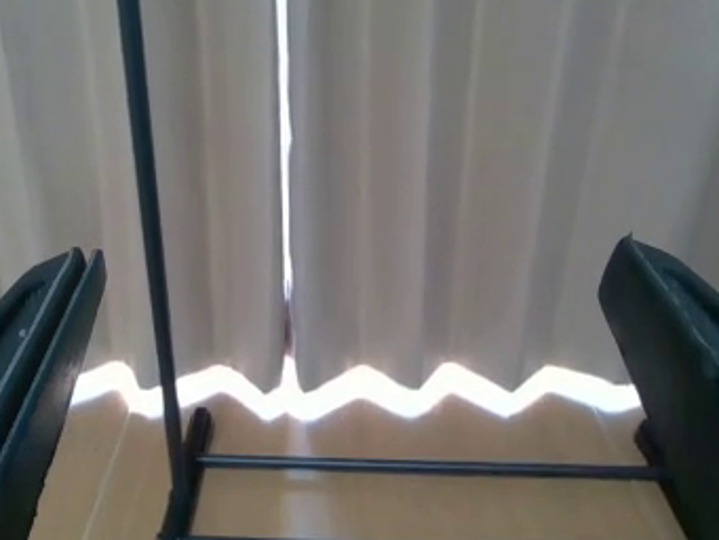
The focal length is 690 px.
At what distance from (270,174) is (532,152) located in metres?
0.377

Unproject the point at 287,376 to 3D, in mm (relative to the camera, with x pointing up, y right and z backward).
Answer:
(-187, -130, -1198)

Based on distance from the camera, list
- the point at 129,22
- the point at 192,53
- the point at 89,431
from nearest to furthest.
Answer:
1. the point at 129,22
2. the point at 192,53
3. the point at 89,431

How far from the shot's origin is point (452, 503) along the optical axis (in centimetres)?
100.5

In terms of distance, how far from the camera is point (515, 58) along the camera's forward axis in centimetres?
95.5

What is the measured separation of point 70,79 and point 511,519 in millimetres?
883

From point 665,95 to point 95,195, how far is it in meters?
0.829

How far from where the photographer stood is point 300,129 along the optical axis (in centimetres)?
98.6

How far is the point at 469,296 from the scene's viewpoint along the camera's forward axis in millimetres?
1120

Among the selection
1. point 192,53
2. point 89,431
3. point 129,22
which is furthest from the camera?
point 89,431

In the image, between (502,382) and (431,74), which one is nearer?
(431,74)

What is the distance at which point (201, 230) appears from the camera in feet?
3.447

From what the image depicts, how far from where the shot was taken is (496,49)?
3.114 feet

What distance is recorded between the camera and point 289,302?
113.5 cm

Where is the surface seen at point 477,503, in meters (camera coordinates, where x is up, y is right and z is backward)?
(-0.340, 0.169, -1.007)

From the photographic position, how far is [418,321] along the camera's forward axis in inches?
44.70

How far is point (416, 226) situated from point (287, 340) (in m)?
0.304

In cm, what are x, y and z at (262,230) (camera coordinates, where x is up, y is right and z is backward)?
(6.1, -15.4, -106.2)

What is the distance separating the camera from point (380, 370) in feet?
3.866

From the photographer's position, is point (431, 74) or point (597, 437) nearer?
point (431, 74)

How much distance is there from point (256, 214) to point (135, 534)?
0.499 m

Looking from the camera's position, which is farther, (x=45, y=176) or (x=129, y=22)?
(x=45, y=176)

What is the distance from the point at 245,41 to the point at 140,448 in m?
0.643
